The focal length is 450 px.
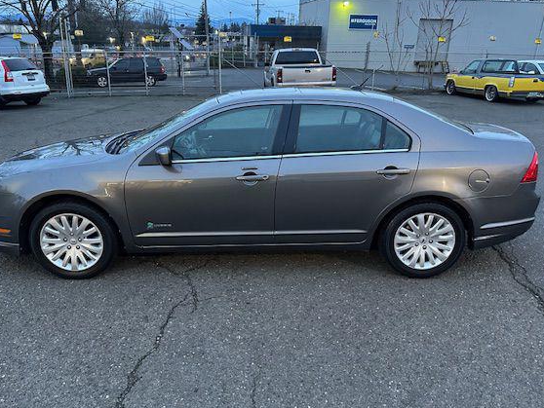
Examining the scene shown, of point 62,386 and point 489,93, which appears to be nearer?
point 62,386

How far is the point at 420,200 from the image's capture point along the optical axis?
12.3 feet

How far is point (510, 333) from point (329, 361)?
4.31 ft

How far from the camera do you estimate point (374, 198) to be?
3681 millimetres

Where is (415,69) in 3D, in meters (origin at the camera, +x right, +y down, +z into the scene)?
(11.01, -10.31, 34.96)

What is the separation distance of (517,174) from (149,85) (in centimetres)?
2222

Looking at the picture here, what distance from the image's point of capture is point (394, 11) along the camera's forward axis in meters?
33.8

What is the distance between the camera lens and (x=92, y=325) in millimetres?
3190

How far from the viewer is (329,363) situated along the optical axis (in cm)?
284

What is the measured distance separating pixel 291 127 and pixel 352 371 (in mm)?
1927

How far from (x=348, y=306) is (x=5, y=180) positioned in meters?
2.94

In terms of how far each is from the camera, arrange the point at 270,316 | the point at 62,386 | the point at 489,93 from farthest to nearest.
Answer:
the point at 489,93
the point at 270,316
the point at 62,386

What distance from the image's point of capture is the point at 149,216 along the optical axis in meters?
3.67

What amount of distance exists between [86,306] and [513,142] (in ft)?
12.2

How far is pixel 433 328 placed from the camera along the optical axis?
10.5 feet

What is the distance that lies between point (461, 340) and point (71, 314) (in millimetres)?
2761

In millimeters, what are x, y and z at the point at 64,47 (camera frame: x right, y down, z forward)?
(-9165, -6943, 19800)

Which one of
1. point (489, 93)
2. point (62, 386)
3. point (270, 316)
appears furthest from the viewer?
point (489, 93)

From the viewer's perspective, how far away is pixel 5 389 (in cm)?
259

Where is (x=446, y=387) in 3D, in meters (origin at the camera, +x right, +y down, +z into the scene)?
(1.01, 1.06, 2.67)

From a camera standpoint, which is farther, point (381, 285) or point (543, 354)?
point (381, 285)

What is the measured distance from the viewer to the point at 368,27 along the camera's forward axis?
3403 cm

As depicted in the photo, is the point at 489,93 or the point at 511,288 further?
the point at 489,93
